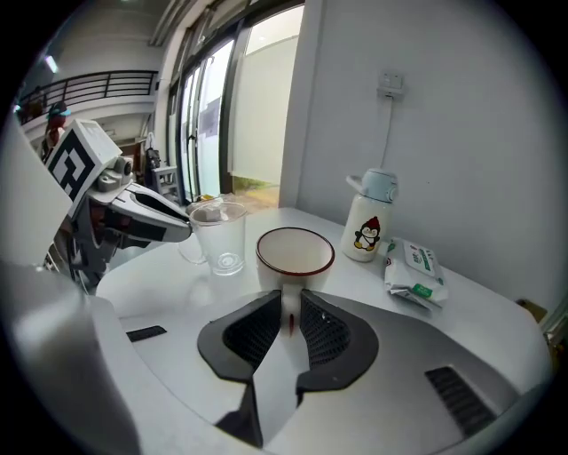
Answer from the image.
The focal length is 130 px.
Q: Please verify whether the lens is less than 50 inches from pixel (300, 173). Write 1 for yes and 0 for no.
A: 1
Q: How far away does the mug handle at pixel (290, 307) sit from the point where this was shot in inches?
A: 4.1
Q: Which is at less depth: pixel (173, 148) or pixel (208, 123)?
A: pixel (208, 123)
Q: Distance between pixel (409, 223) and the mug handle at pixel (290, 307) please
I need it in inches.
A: 18.8
